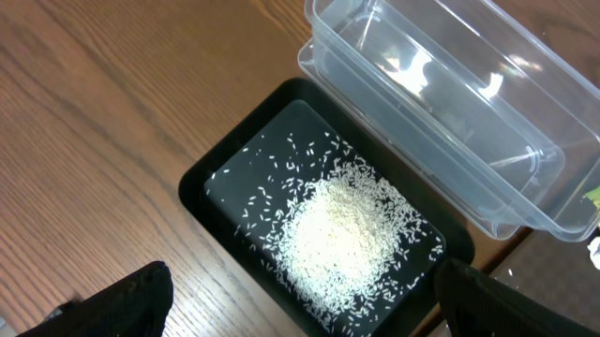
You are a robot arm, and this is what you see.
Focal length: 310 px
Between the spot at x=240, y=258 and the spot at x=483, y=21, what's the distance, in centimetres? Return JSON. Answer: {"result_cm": 34.6}
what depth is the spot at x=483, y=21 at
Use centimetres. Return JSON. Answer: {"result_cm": 29.5}
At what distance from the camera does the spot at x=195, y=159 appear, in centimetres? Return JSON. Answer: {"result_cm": 34.5}
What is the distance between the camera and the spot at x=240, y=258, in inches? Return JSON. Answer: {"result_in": 13.0}
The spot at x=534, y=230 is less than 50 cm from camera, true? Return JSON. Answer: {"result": true}
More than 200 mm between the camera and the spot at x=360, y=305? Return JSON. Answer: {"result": true}
